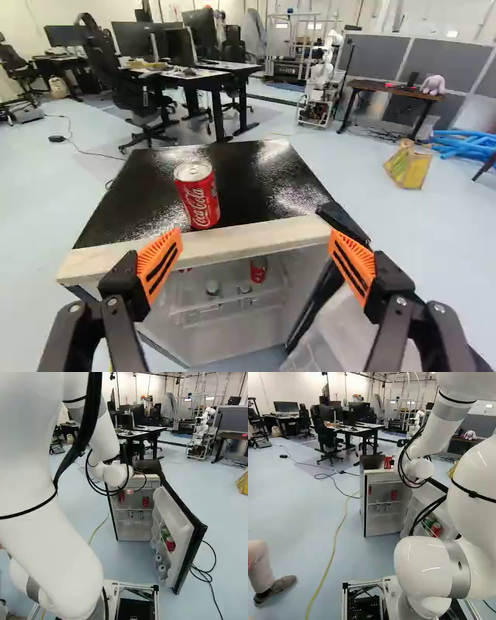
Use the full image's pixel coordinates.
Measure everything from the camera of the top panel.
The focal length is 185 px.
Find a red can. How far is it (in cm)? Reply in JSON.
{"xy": [197, 196], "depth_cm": 26.9}
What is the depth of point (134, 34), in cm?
199.5
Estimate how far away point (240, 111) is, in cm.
257.3
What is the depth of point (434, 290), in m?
1.027
